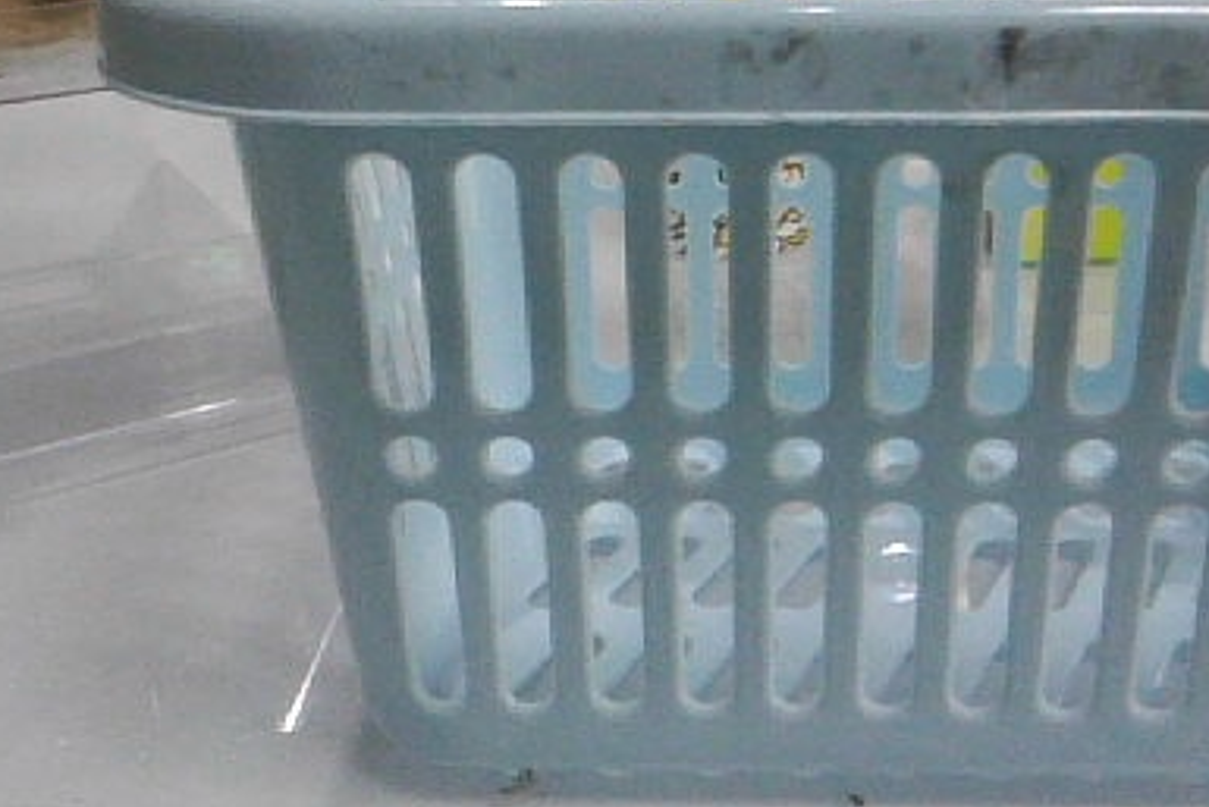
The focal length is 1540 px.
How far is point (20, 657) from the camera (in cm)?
39.7
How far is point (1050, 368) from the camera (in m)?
0.29
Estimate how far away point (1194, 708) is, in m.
0.33
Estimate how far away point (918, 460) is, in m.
0.30
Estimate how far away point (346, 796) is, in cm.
34.8
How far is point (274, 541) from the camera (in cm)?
44.9
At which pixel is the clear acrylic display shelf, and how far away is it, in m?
(10, 299), 0.616 m
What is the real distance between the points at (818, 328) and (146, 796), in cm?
19.2
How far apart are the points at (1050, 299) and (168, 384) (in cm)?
36.5
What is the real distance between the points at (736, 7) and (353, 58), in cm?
6.2
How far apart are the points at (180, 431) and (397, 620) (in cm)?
22.4
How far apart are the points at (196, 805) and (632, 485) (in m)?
0.13
